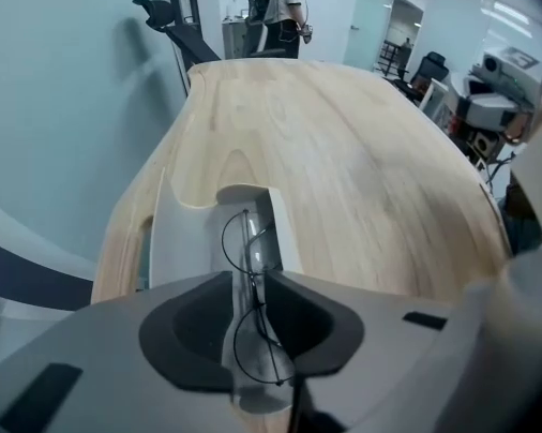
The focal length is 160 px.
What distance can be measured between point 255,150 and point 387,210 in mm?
176

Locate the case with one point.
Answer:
[181,242]

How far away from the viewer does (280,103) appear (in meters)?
0.258

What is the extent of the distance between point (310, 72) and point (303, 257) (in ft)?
1.737

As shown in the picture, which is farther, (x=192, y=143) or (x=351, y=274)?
(x=192, y=143)

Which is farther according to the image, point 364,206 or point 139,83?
point 139,83

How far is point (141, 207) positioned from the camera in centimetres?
13.8

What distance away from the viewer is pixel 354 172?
19.4cm

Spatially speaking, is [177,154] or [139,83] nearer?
[177,154]

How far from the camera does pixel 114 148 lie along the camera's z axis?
39.1cm

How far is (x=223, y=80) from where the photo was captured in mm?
302

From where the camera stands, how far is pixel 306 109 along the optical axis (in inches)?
10.05

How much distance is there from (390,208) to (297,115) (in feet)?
0.658

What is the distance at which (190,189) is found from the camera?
156mm

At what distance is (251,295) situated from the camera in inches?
4.90

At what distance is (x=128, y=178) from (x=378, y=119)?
83.0cm

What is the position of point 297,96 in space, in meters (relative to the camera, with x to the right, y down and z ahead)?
(0.060, -0.241, 0.278)

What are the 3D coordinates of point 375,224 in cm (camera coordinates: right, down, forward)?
(11.3, 1.1, 16.3)
